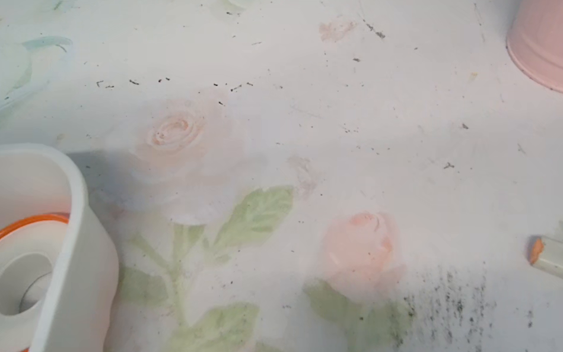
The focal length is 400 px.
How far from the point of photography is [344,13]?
13.36 inches

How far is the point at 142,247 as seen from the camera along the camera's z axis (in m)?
0.235

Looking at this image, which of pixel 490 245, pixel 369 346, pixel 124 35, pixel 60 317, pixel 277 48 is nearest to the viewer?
pixel 60 317

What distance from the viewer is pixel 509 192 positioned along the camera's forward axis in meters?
0.230

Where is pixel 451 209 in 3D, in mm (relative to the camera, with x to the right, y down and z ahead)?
(94, 17, 228)

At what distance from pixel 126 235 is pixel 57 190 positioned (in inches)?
1.97

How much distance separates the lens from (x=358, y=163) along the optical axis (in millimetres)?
252

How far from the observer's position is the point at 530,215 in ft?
0.723

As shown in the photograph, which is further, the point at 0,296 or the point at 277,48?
the point at 277,48

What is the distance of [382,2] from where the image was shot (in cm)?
34.2

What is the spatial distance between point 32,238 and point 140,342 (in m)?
0.078

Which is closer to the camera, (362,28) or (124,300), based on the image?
(124,300)

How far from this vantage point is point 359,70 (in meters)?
0.298

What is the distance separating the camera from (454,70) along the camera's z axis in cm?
28.6

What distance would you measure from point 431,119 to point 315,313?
0.464ft

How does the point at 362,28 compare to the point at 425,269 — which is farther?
the point at 362,28

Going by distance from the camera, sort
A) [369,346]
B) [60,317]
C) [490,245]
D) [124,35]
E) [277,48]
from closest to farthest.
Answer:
[60,317] → [369,346] → [490,245] → [277,48] → [124,35]

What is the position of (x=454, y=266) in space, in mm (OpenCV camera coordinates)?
(88, 43, 210)

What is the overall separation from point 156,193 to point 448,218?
176 millimetres

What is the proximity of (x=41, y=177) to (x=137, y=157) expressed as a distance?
0.250ft

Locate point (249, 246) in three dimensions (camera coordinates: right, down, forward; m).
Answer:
(-0.018, 0.037, 0.228)

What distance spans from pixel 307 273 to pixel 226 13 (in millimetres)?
244

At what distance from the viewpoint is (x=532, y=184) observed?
0.231 meters
